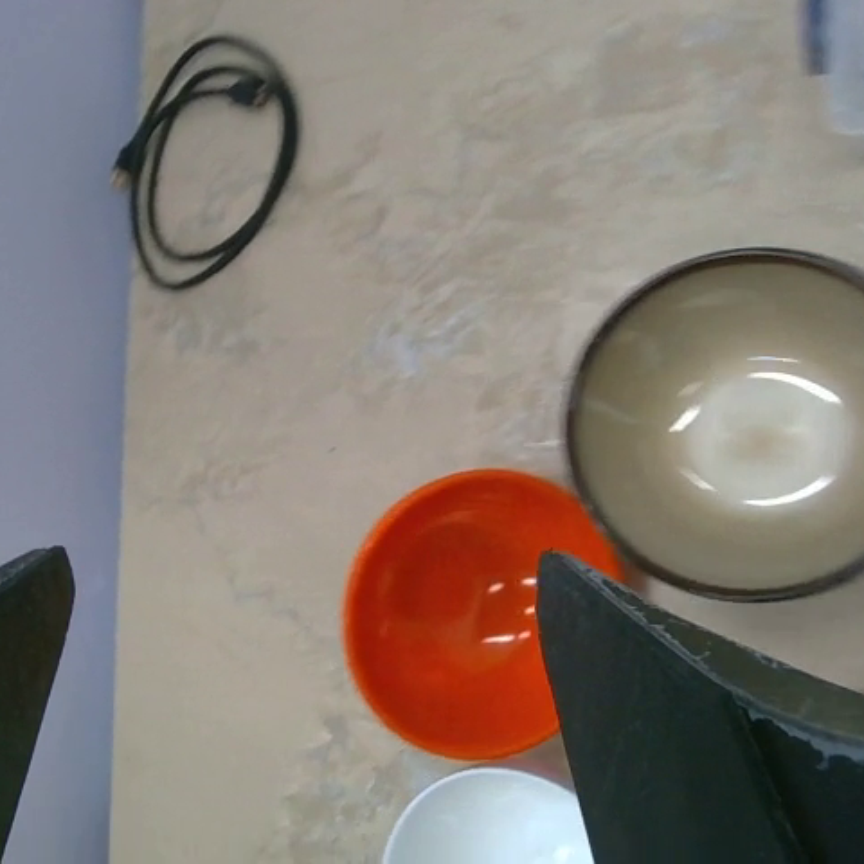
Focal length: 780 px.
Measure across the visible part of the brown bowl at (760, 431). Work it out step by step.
Actual size ≈ 11.1 cm
Opposite edges: (759, 249), (759, 600)
Size in pixels = 600 - 249 = 351 px
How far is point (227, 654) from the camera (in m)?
0.45
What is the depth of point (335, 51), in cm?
44.4
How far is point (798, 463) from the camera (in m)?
0.28
